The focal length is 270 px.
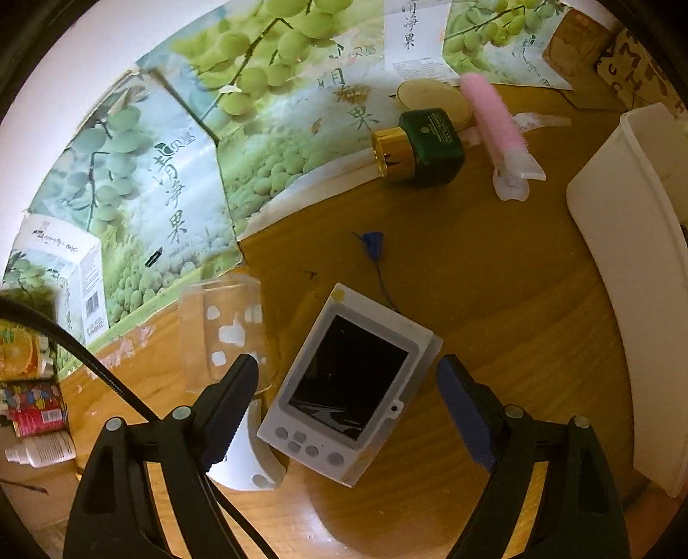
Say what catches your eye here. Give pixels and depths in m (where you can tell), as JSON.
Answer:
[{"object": "dark screen", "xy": [353, 383], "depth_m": 0.110}, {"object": "clear packet", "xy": [224, 327]}, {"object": "white bin", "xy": [637, 267]}, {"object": "pink tube", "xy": [495, 116], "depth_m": 0.122}, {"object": "gold cap", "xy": [394, 155], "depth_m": 0.116}]

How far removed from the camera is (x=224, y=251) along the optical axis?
0.15 meters

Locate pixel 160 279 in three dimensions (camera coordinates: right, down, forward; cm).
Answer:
(-13.2, -0.6, 15.7)

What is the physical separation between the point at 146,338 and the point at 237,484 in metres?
0.12

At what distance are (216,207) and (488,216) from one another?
0.569 ft

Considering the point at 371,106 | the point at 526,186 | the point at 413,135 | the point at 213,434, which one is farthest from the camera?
the point at 371,106

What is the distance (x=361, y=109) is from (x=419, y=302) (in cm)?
13.8

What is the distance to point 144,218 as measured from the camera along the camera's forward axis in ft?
0.55

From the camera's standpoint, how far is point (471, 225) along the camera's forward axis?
0.14 metres

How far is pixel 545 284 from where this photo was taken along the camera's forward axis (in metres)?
0.13

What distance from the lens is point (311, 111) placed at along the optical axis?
16.1cm

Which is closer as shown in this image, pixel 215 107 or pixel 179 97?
pixel 179 97

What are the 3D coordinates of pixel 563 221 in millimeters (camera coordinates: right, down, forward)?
(150, -45, 131)

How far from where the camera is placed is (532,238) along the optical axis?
0.13 meters

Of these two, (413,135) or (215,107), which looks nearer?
(413,135)

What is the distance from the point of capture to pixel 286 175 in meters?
0.15

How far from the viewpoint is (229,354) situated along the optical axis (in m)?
0.14

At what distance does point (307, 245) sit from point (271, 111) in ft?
0.39
